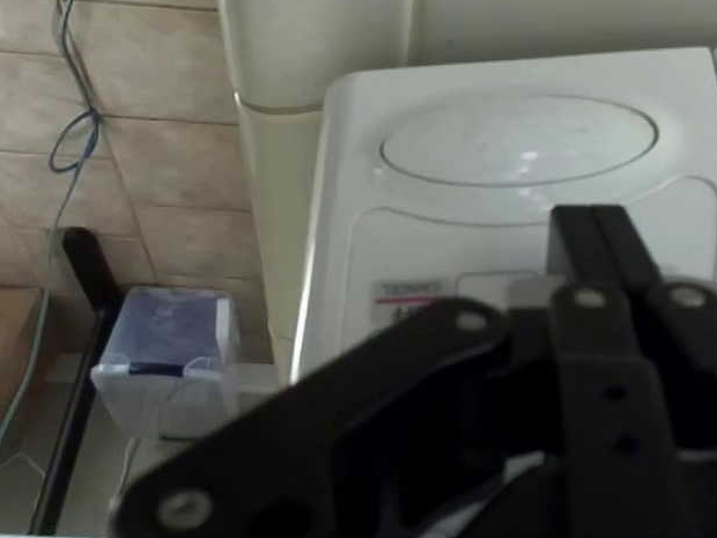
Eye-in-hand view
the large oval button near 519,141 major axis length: 6.5 cm.
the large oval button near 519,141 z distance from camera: 19.7 cm.
